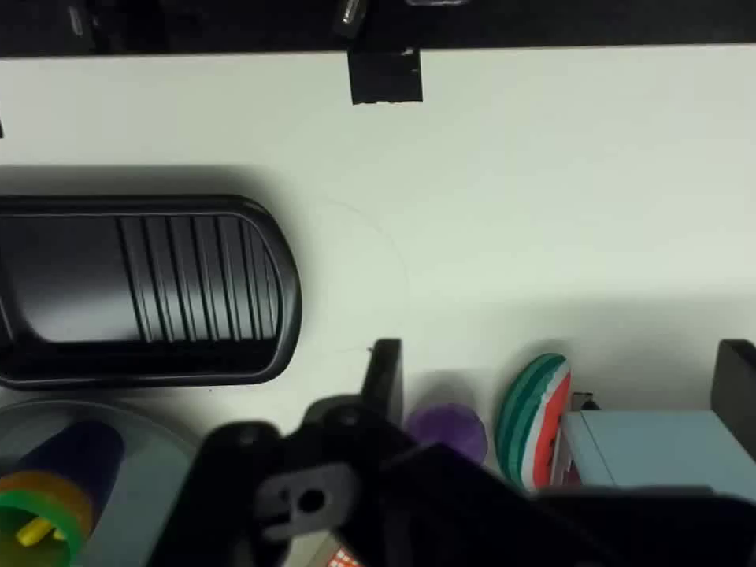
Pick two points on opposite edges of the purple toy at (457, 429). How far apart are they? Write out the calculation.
True span: about 6.6 cm
Edge pixels: (411, 413), (487, 440)
Span in pixels = sqrt((487 - 411)^2 + (440 - 413)^2) = 81 px
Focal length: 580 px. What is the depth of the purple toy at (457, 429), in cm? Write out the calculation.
Depth = focal length * true span / span in pixels = 580 * 6.6 / 81 = 47.3 cm
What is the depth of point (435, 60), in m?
0.403
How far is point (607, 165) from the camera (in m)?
0.439
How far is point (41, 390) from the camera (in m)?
0.452
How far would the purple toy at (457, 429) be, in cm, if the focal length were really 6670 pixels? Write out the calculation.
Depth = focal length * true span / span in pixels = 6670 * 6.6 / 81 = 543.5 cm
